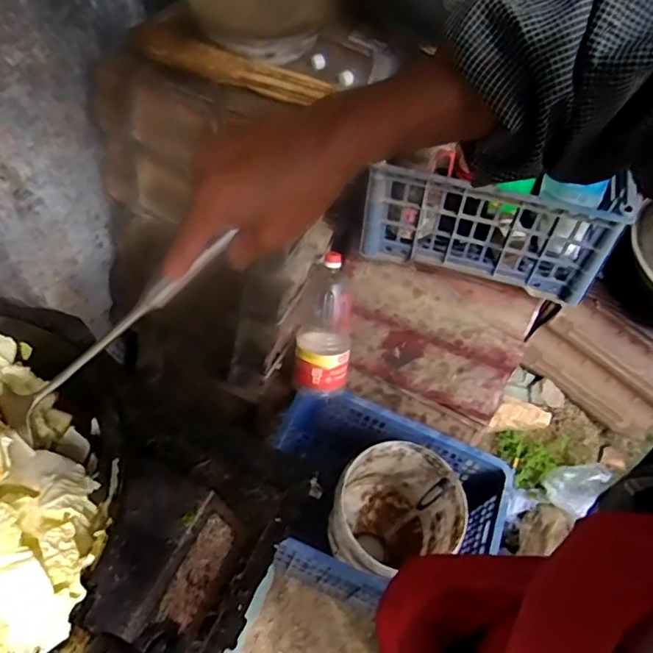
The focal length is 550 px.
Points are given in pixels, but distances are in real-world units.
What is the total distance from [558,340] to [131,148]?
1.170 m

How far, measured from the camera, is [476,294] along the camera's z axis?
1.125 meters

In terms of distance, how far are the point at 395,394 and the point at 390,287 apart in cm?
27.4

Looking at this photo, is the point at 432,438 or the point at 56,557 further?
the point at 432,438

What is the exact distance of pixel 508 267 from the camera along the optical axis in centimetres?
102.5

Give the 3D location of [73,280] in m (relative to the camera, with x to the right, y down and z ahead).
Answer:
(-0.522, -0.095, 1.147)

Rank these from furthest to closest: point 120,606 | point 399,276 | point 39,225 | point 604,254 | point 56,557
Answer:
point 399,276 > point 39,225 > point 604,254 > point 120,606 > point 56,557

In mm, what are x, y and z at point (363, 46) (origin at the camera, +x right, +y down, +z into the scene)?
(65, -489, 968)

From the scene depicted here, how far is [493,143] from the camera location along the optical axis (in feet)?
1.006

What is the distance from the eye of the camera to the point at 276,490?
67.4 cm

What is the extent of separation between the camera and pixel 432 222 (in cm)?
100.4

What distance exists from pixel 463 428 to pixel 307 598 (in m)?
0.525

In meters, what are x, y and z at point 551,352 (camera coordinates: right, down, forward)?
(0.624, 0.073, 1.541)

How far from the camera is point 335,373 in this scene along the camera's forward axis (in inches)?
45.88

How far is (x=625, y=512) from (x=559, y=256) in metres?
0.792

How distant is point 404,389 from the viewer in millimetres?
1230

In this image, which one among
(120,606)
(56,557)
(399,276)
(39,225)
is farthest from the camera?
(399,276)

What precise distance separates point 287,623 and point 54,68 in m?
1.178

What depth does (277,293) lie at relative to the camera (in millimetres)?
1105

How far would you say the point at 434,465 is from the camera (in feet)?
3.914

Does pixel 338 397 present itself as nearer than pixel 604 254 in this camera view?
No

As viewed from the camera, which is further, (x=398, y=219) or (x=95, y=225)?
(x=95, y=225)

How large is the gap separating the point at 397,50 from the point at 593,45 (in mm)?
802
